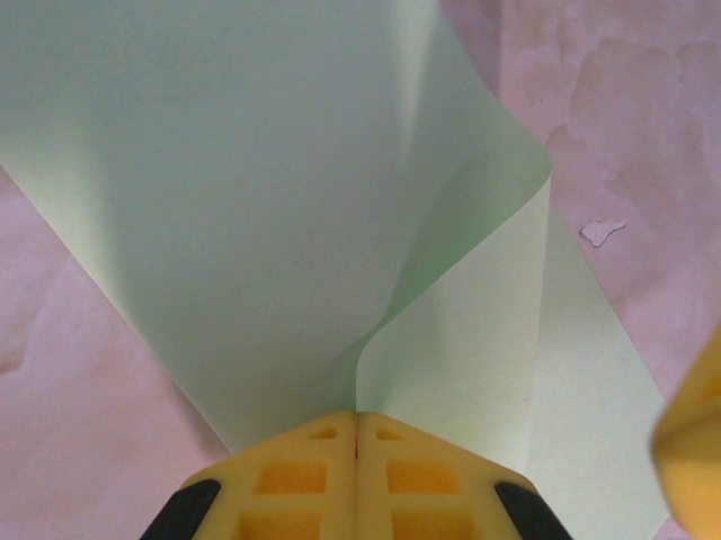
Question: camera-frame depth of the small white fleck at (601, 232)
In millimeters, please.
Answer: Estimated at 121 millimetres.

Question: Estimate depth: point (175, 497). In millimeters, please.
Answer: The depth is 61 millimetres.

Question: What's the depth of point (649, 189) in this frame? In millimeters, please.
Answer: About 128 millimetres from the camera.

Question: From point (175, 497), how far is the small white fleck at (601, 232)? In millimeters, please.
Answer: I get 119 millimetres.

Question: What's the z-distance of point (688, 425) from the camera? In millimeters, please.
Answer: About 66 millimetres from the camera.

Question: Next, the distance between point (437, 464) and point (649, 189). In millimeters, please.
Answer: Estimated: 108 millimetres.

